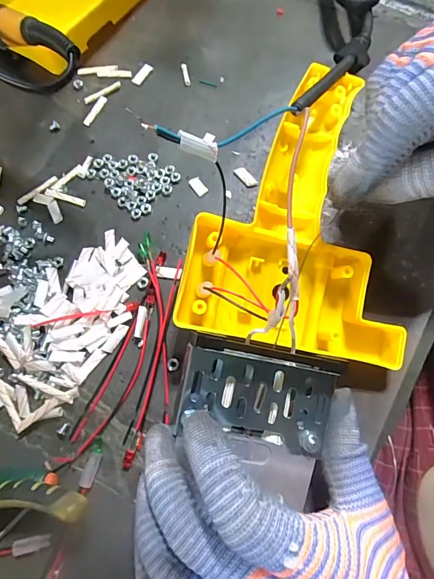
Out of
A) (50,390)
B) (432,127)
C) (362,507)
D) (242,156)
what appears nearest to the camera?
(432,127)

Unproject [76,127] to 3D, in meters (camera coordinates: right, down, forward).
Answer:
(-0.105, -0.122, 0.290)

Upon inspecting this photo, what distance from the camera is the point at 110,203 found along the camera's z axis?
27.0cm

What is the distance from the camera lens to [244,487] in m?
0.15

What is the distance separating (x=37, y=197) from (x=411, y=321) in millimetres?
263

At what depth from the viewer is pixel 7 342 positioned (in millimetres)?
241

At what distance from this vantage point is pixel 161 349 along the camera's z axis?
0.24 metres

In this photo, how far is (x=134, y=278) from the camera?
251 mm

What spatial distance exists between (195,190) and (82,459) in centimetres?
18.4

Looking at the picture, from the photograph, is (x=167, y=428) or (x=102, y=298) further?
(x=102, y=298)

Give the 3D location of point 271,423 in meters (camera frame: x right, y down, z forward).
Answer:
(0.027, 0.067, 0.195)

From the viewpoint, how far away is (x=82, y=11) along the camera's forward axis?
0.29m

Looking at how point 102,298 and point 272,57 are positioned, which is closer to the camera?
point 102,298

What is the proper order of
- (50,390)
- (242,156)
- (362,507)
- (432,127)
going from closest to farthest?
(432,127) < (362,507) < (50,390) < (242,156)

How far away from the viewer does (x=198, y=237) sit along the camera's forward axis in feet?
0.71

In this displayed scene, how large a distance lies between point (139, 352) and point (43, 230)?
0.359ft

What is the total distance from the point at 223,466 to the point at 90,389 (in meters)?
0.12

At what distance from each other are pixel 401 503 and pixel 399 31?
374mm

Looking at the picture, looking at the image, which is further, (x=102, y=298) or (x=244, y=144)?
(x=244, y=144)

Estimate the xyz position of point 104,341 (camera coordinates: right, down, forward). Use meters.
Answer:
(-0.070, 0.033, 0.242)

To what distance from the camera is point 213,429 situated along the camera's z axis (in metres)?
0.16

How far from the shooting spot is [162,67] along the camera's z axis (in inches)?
11.85

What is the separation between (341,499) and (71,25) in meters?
0.36
